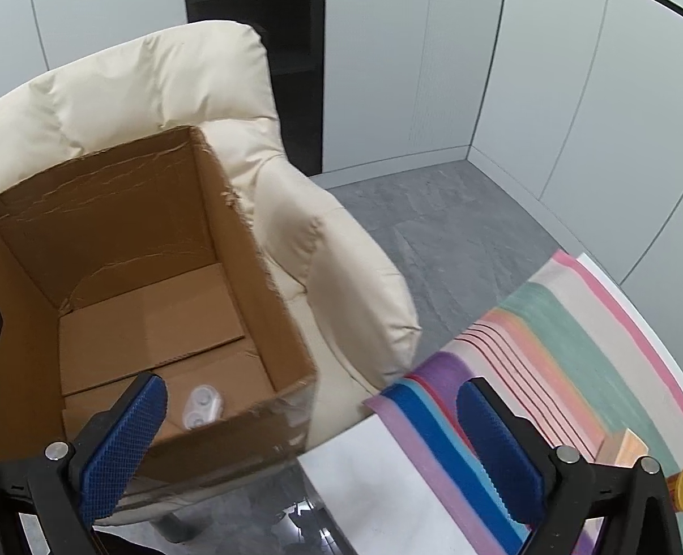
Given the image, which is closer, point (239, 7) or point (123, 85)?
point (123, 85)

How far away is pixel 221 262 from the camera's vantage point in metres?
0.442

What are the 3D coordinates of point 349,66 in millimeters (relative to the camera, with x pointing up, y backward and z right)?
(640, -922, 36)

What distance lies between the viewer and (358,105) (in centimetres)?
104.4

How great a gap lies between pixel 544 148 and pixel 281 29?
39.18 inches

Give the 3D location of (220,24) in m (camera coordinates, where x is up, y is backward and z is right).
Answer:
(0.386, -0.403, -0.174)

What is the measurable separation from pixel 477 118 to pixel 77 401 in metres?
1.607

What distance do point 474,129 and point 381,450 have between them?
1460mm

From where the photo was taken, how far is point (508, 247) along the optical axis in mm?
1138

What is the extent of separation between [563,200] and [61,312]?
1.467m

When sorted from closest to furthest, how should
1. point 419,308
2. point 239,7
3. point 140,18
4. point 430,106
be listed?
1. point 140,18
2. point 239,7
3. point 419,308
4. point 430,106

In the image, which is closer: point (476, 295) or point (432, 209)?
point (476, 295)

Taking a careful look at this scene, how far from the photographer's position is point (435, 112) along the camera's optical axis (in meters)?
1.208

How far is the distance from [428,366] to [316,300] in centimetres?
15.3

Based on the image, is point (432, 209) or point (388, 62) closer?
point (388, 62)

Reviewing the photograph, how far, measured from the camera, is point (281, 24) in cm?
73.5

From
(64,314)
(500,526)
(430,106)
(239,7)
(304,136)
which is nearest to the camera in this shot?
(500,526)

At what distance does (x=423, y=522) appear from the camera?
250mm

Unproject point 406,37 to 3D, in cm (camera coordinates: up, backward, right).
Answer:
(76.5, -91.1, 22.7)

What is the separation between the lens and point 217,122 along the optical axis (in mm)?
455

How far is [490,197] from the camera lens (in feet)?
4.316

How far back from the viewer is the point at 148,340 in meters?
0.378

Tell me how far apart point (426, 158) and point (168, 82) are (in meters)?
1.159
